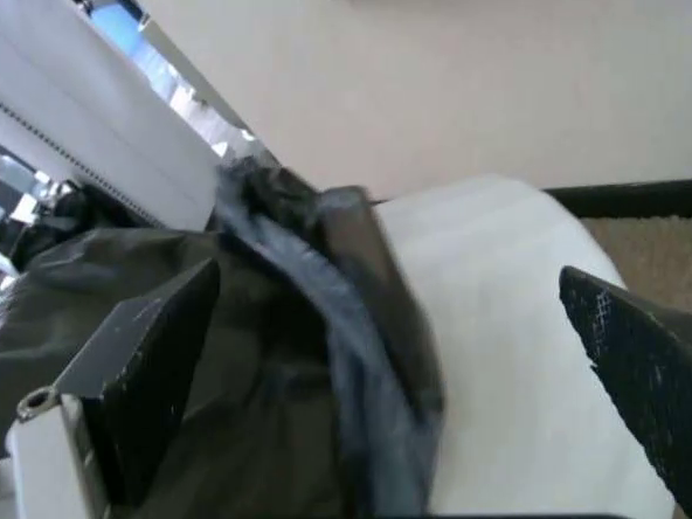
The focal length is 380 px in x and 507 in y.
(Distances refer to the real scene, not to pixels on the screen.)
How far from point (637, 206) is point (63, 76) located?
4.666 ft

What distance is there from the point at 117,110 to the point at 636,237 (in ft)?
4.436

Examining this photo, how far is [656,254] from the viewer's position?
506 millimetres

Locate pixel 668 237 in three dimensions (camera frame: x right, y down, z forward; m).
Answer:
(0.433, -0.022, 0.505)

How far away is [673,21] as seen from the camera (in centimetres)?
34.7

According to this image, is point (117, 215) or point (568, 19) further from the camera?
point (117, 215)

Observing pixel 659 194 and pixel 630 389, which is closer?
pixel 630 389

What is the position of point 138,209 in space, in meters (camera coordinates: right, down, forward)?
(-0.681, -0.122, 1.225)

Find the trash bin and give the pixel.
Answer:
(500, 364)

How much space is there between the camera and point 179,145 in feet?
4.212

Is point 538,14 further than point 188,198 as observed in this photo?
No

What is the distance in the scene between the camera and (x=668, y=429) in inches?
3.15

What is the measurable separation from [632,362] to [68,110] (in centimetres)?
142.5

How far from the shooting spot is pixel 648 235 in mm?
521

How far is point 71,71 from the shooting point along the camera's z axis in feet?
3.658

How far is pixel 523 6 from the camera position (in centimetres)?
39.5

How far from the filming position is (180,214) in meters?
1.287

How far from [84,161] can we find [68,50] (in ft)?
0.799
